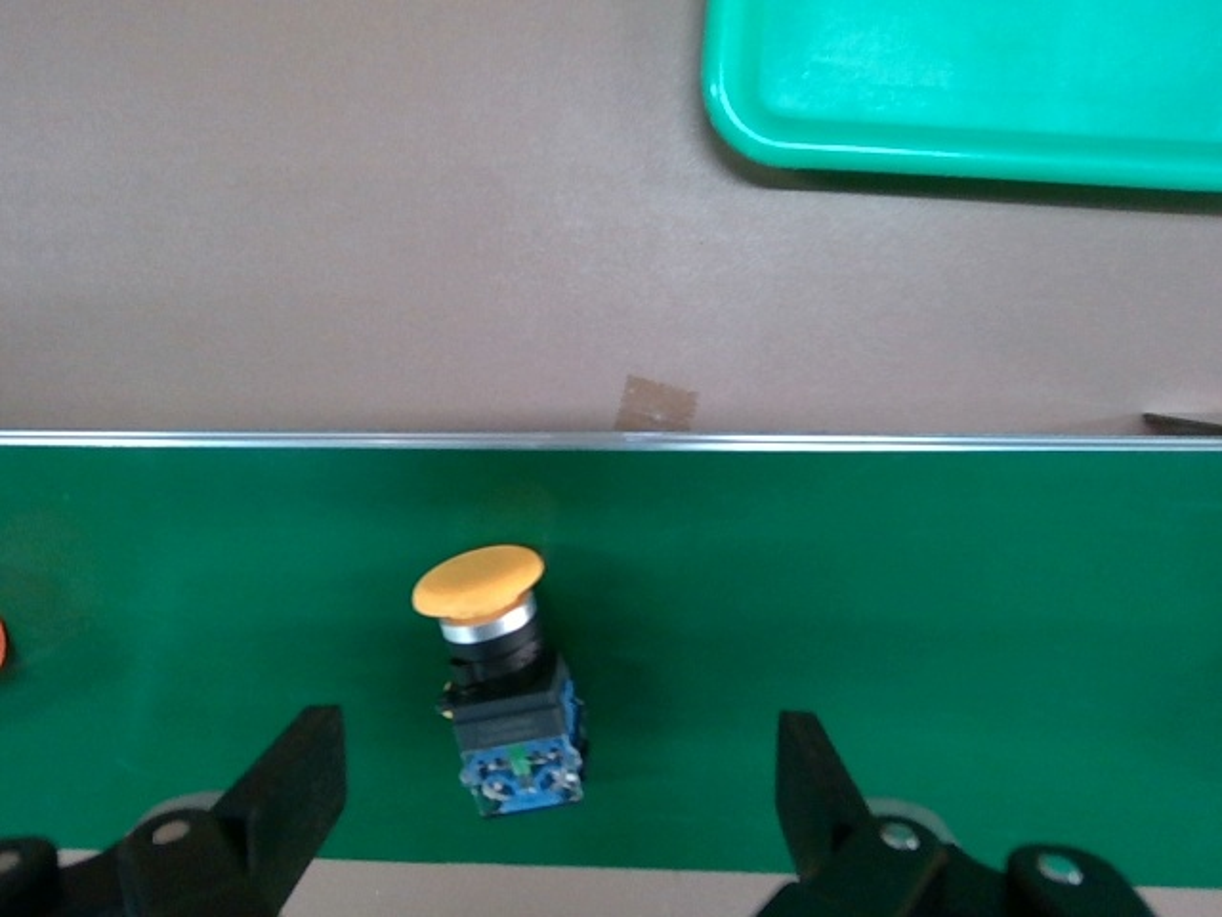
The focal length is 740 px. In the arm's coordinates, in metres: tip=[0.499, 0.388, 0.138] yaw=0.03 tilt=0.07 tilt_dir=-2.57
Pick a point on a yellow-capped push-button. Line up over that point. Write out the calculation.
Yellow-capped push-button: at (501, 660)
Spot straight below the gripper: (594, 613)
Error right in the image ~ -0.023 m
Error up in the image ~ 0.000 m
Image right, in the arm's axes = (cos(yaw), sin(yaw)) = (cos(0.03), sin(0.03)) = (1.000, 0.030)
Image up, in the arm's axes = (-sin(yaw), cos(yaw)) = (-0.030, 1.000)
Move = error right * image right + error up * image up = -0.023 * (1.000, 0.030) + 0.000 * (-0.030, 1.000) = (-0.023, -0.001) m
Goal = tip + move = (0.499, 0.388) + (-0.023, -0.001) = (0.476, 0.387) m
Length of the move = sqrt((-0.023)**2 + (-0.001)**2) = 0.023 m
Lined up to begin with (within 0.02 m)? 0.023 >= 0.02, so no
